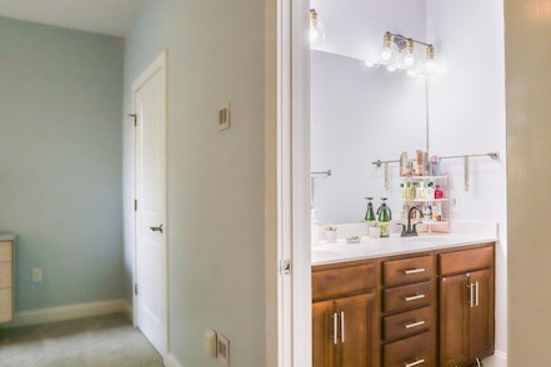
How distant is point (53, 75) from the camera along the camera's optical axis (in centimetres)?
344

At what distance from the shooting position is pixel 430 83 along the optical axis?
300cm

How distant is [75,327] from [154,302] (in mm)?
957

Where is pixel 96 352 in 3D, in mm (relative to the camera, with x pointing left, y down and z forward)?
(1243, 1177, 2759)

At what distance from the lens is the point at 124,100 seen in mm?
3689

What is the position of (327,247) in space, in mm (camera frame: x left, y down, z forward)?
(-286, 349, 2126)

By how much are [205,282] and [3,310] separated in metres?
1.97

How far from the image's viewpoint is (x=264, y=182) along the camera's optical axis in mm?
1485

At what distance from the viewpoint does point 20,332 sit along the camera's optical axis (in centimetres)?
317

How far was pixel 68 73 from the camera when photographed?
11.5ft

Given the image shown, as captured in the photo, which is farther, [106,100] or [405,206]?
[106,100]

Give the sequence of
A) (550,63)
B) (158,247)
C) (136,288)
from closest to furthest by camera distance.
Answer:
(550,63) < (158,247) < (136,288)

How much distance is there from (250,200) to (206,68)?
784 millimetres

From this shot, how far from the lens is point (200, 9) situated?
2033 millimetres

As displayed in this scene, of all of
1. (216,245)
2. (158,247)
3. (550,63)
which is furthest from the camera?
(158,247)

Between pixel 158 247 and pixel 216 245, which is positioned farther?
pixel 158 247

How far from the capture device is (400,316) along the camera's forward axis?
200 cm

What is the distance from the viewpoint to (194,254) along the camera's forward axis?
6.88 feet

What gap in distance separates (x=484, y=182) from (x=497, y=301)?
2.52 ft

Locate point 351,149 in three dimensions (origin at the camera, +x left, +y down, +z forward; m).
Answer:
(-0.53, -0.24, 2.68)

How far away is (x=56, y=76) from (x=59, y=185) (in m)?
0.96

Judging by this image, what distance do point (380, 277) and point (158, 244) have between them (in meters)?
1.54
